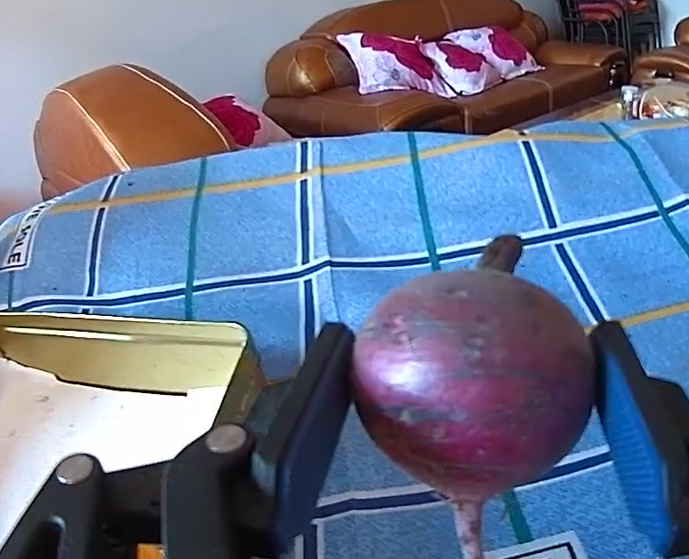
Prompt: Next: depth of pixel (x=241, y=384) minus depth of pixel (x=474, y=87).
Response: -2.184 metres

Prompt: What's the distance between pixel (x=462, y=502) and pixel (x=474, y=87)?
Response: 2.544 metres

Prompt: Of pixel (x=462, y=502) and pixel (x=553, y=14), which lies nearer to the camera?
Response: pixel (x=462, y=502)

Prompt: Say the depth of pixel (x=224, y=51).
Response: 2.438 metres

